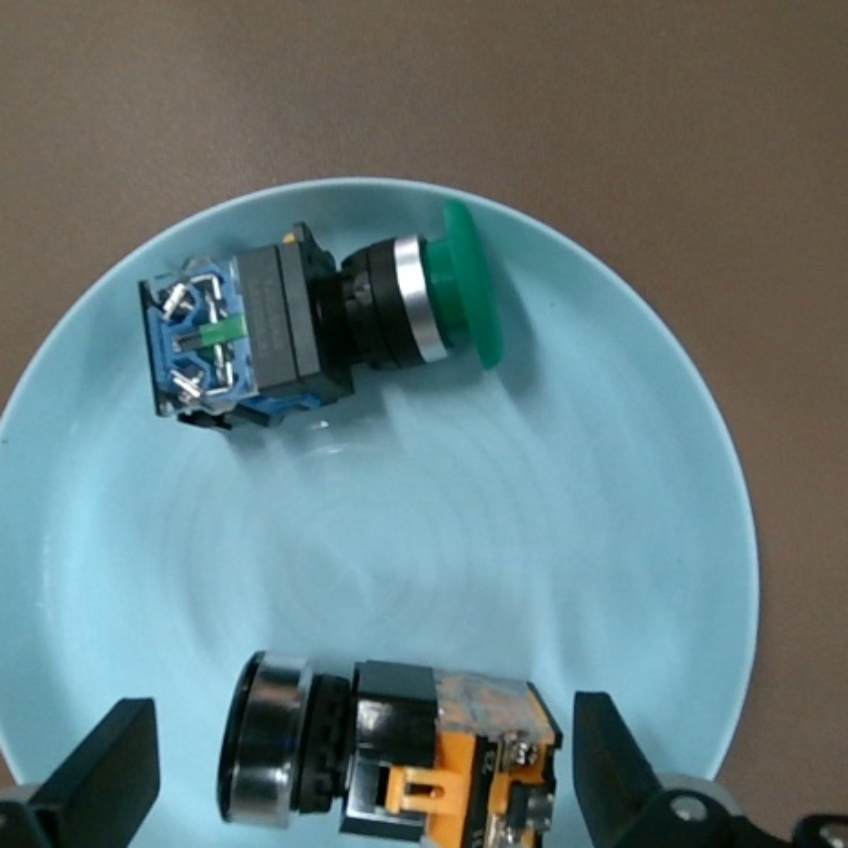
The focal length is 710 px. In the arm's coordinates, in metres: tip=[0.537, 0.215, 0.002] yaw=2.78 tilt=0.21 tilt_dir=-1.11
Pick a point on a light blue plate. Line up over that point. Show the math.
Light blue plate: pixel (534, 518)
Where the gripper would land: (368, 709)
Gap right in the image ≈ 0.039 m
Gap up in the image ≈ 0.044 m
Image right, in the arm's axes = (cos(yaw), sin(yaw)) = (cos(2.78), sin(2.78)) = (-0.935, 0.354)
Image up, in the arm's axes = (-sin(yaw), cos(yaw)) = (-0.354, -0.935)
Move = gap right · image right + gap up · image up = 0.039 · (-0.935, 0.354) + 0.044 · (-0.354, -0.935) = (-0.052, -0.027) m
New position = tip + move = (0.537, 0.215) + (-0.052, -0.027) = (0.485, 0.188) m
Distance to move = √((-0.052)² + (-0.027)²) = 0.059 m
Lined up already (within 0.02 m)? 0.059 ≥ 0.02, so no
